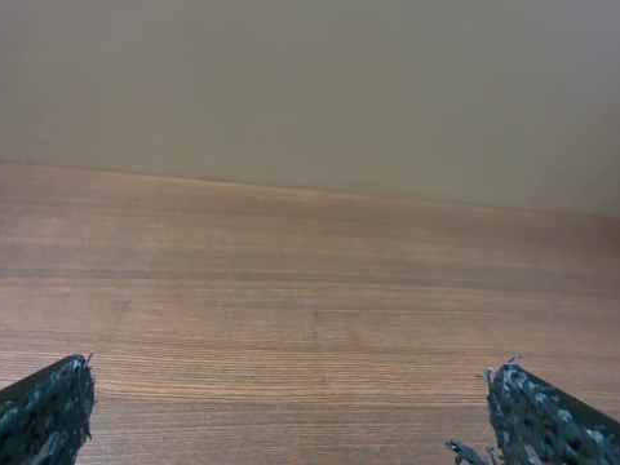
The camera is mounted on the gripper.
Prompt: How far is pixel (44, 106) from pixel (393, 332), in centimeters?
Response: 51.5

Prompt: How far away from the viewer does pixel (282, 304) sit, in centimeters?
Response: 38.7

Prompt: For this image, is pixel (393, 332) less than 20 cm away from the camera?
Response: No.

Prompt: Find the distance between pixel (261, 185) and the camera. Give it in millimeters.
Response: 616

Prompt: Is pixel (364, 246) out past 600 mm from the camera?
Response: No.

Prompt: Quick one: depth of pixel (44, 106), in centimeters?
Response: 53.2

